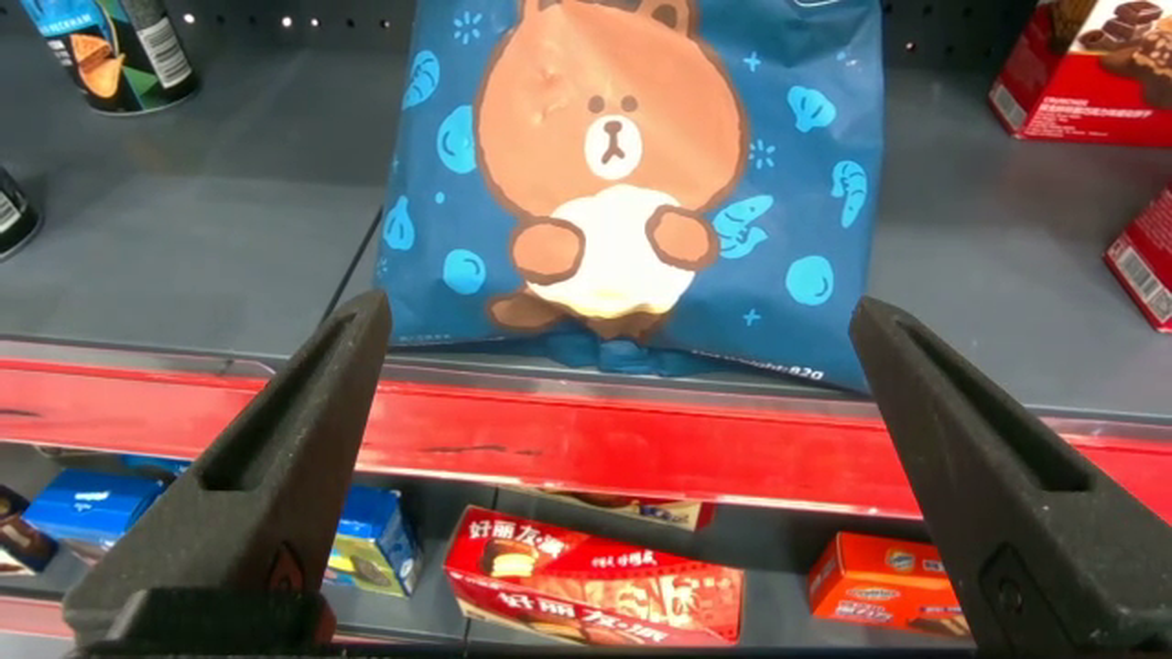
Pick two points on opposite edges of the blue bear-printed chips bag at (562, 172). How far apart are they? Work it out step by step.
True size ~ 16.4 cm
Endpoints: (395, 160), (874, 195)
Size in pixels = sqrt((874 - 395)**2 + (195 - 160)**2) = 480 px
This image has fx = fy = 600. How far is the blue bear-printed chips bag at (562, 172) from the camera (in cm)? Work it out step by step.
Depth = focal length * true size / size in pixels = 600 * 16.4 / 480 = 20.5 cm
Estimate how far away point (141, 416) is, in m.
0.258
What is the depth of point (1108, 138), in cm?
34.4
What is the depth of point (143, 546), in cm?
6.6
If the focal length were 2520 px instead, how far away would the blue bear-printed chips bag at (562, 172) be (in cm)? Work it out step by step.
Depth = focal length * true size / size in pixels = 2520 * 16.4 / 480 = 86.1 cm
